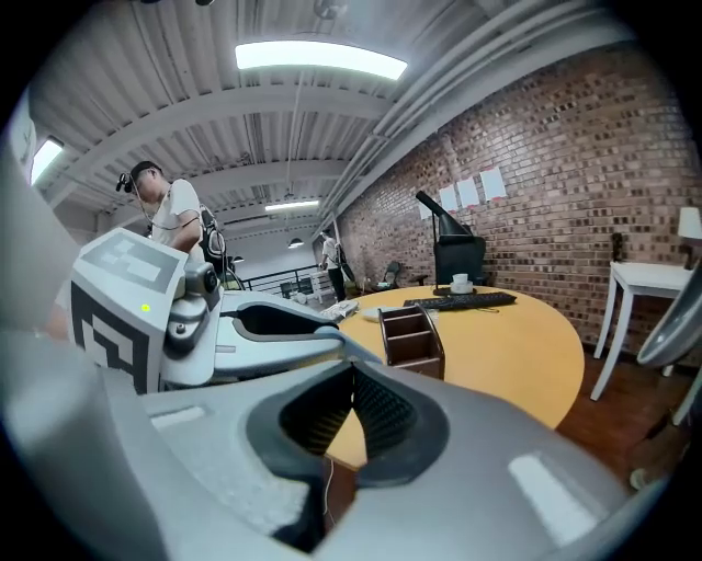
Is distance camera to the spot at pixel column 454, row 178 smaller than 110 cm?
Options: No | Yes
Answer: No
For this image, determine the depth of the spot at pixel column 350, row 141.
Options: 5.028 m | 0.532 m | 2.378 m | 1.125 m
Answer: 2.378 m
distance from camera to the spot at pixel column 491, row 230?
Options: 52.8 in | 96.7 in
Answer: 52.8 in
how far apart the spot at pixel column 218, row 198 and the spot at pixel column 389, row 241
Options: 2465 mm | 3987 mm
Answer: 3987 mm
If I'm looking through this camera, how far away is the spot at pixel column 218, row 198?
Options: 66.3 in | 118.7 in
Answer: 118.7 in
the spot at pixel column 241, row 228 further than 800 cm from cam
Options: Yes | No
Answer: No
